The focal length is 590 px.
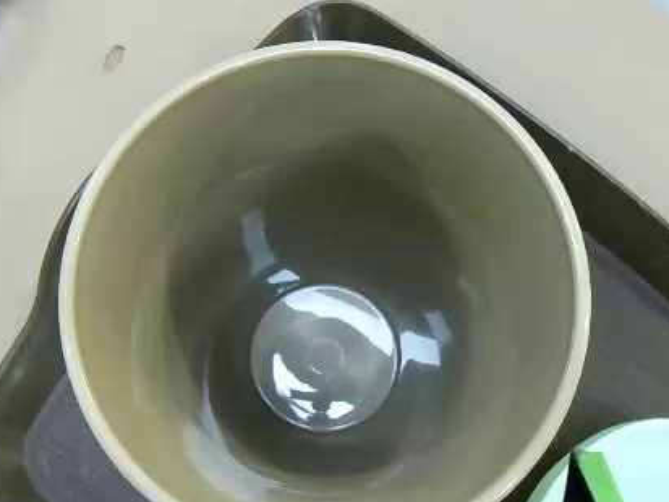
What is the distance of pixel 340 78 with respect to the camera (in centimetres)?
10.6

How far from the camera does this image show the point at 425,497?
3.89 inches

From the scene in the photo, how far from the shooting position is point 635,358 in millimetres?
249

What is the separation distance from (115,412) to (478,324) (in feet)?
0.272

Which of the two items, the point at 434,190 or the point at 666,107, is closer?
the point at 434,190

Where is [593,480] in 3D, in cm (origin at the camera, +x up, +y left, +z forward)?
(-4.9, -5.6, 11.2)

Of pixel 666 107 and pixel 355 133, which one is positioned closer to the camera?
pixel 355 133

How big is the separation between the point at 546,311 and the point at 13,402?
0.736 feet

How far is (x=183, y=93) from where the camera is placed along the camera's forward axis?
9.7cm

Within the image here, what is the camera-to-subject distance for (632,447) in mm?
191

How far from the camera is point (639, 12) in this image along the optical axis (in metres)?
0.303

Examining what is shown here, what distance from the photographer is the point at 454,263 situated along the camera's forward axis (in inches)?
5.23

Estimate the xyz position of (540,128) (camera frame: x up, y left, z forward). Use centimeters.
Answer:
(5.5, -9.0, 24.6)

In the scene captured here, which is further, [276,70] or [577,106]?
[577,106]

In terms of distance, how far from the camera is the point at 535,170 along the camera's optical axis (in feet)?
0.296

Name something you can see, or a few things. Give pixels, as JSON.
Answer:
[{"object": "brown tumbler", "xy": [328, 302]}]

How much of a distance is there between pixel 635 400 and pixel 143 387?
0.227 m

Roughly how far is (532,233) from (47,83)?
0.893 ft
